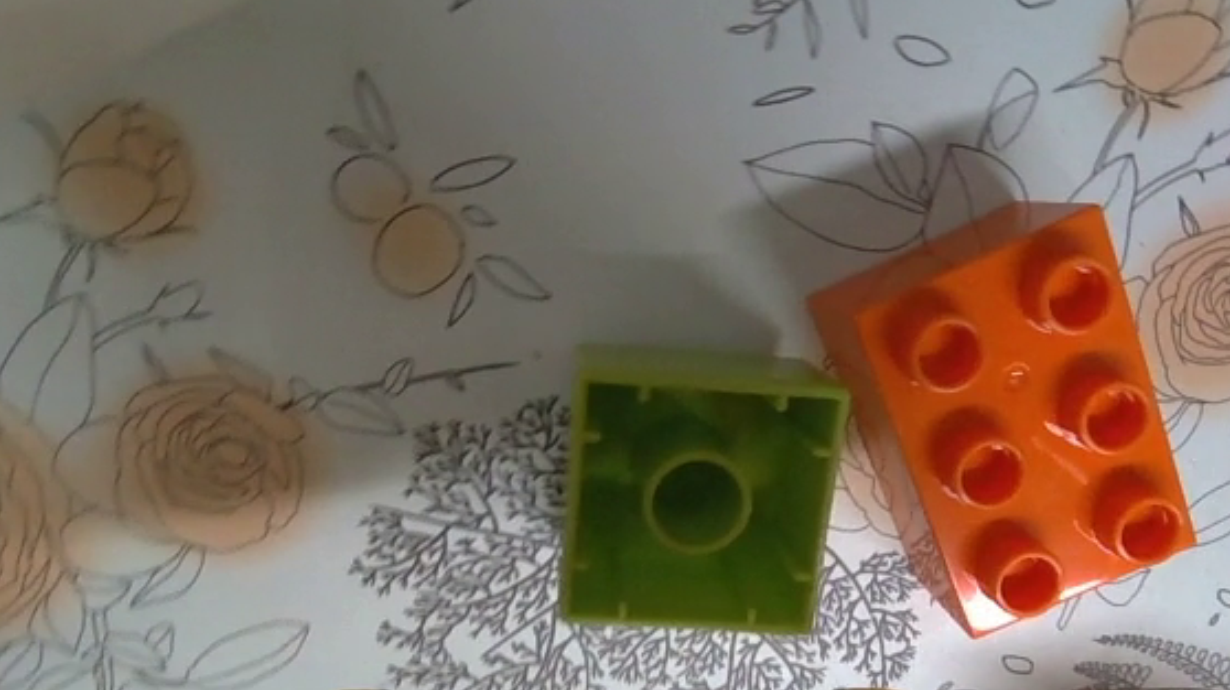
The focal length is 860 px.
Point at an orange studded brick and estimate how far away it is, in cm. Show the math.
Pixel: (1019, 439)
Opposite edges: (945, 234), (1093, 585)
Apparent size = √((1093 - 945)² + (585 - 234)²) = 381 px
True size ≈ 4.9 cm
Depth = focal length × true size / apparent size = 860 × 4.9 / 381 = 11.1 cm
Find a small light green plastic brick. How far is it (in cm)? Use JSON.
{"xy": [699, 492], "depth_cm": 10.8}
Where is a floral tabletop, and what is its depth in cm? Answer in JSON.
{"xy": [217, 217], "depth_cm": 11.3}
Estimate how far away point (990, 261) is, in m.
0.10
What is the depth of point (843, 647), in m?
0.13
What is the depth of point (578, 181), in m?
0.11
